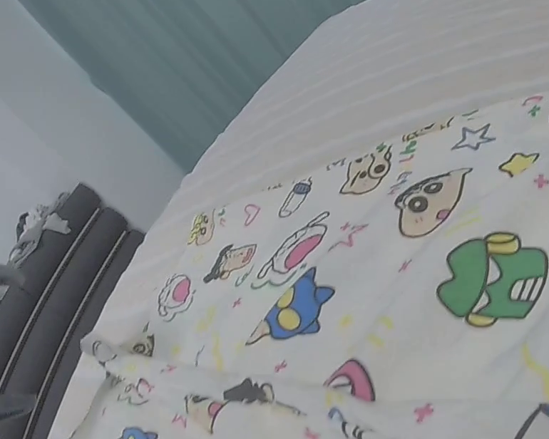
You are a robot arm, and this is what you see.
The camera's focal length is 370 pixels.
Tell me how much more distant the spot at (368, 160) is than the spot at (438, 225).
96 millimetres behind.
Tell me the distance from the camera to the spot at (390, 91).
379 millimetres or so.
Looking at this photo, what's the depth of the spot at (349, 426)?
It's about 119 millimetres away.
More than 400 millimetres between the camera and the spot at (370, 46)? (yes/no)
Yes
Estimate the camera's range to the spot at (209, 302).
About 301 millimetres.
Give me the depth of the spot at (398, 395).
122 millimetres from the camera.
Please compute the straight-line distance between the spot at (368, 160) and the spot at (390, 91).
Roughly 142 millimetres in a straight line.
